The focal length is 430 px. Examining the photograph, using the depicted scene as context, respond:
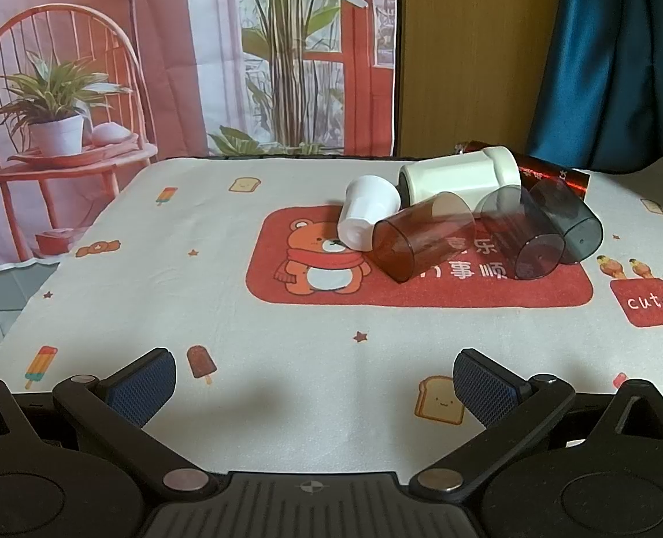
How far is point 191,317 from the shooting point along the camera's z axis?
0.384 metres

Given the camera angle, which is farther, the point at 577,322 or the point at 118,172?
the point at 118,172

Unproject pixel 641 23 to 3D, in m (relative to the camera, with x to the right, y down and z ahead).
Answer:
(0.438, -0.332, 0.410)

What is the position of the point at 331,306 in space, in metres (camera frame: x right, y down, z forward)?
(0.000, 0.035, 0.398)

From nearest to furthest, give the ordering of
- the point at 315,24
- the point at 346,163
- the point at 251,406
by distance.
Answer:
1. the point at 251,406
2. the point at 346,163
3. the point at 315,24

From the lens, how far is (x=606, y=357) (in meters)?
0.335

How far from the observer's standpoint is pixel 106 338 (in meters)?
0.358

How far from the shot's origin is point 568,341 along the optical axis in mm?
354

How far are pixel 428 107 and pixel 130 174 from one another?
0.606 m

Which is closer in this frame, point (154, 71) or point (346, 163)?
point (346, 163)

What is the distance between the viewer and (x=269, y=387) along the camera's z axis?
326 mm

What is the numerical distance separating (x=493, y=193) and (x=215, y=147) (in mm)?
570

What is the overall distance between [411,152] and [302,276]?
1.672ft

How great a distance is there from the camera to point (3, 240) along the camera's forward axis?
837 millimetres

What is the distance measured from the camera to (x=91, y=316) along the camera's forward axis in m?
0.379

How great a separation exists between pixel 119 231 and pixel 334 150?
0.478 metres

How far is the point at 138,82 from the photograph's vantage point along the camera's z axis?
698mm

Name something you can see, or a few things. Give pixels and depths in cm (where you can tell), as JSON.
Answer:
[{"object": "brown see-through cup", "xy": [423, 237]}, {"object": "table mat", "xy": [218, 324], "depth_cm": 37.7}, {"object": "small white cup", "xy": [366, 211], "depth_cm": 43.6}, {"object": "larger white cup", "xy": [461, 176], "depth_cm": 45.9}]
